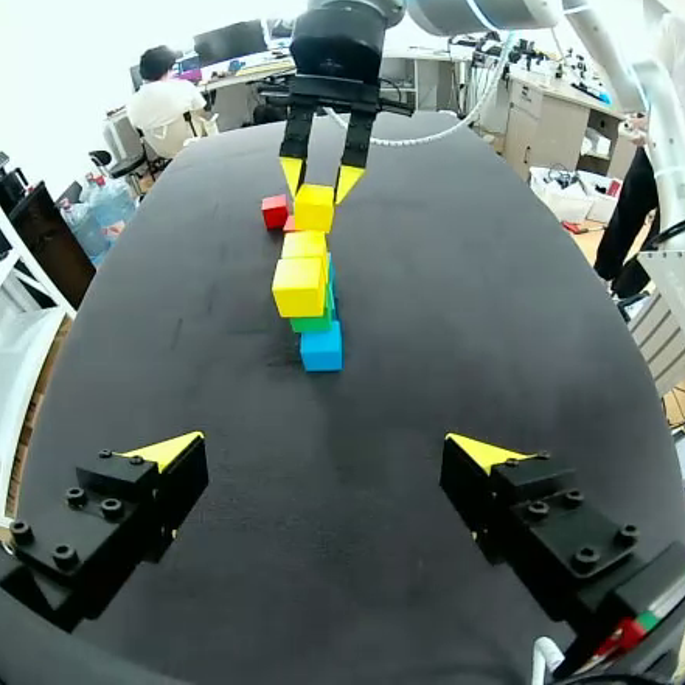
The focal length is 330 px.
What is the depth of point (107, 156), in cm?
165.8
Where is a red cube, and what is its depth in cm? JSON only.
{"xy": [274, 207], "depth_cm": 38.2}
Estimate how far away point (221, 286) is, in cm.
34.8
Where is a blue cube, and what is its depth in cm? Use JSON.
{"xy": [319, 347], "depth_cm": 24.8}
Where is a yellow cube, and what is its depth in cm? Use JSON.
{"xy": [299, 280], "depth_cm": 21.1}
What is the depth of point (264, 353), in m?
0.29
